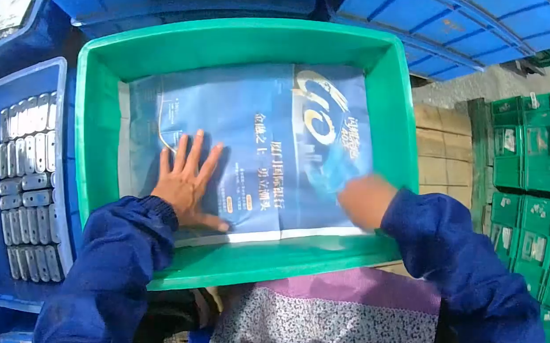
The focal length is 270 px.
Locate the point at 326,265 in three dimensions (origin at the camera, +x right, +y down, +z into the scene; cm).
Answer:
(6.9, 12.2, 34.0)

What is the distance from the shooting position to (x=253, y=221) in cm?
45.7

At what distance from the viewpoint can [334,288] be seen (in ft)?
1.664

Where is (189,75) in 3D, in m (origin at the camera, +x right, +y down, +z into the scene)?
(-0.143, -0.168, 0.432)

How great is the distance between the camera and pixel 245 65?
1.453 ft

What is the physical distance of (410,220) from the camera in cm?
28.3

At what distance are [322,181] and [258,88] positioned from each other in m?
0.195

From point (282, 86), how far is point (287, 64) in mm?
42

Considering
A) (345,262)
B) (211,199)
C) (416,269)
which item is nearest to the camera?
(416,269)

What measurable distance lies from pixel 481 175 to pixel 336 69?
2.638 feet

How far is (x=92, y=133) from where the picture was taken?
0.305 metres

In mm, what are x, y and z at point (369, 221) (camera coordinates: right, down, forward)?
(144, 73, 395)

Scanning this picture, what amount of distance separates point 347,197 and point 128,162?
35.8 cm

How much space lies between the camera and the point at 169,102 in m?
0.435

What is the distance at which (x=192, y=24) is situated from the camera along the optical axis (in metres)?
0.326

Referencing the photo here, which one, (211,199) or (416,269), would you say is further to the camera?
(211,199)

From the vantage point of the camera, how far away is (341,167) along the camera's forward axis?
0.480 meters

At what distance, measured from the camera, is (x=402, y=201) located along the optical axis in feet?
0.944

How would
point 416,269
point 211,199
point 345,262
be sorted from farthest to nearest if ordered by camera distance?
point 211,199
point 345,262
point 416,269

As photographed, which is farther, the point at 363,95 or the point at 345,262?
the point at 363,95

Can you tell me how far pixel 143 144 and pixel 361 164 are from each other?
1.259ft

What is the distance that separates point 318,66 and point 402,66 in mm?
148
